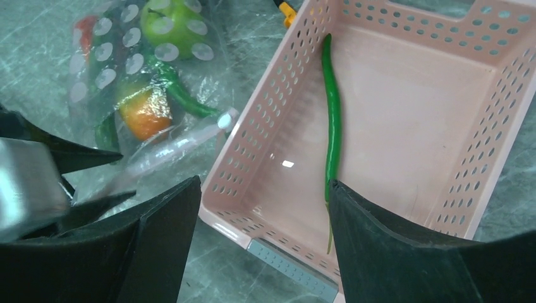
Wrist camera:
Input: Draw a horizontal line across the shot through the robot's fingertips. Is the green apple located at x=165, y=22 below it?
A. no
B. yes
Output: A
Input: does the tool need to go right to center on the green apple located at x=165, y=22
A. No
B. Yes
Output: A
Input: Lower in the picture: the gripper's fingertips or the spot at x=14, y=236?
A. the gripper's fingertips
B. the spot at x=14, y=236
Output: B
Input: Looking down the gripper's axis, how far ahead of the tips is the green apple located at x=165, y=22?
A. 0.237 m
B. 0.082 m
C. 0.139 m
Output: A
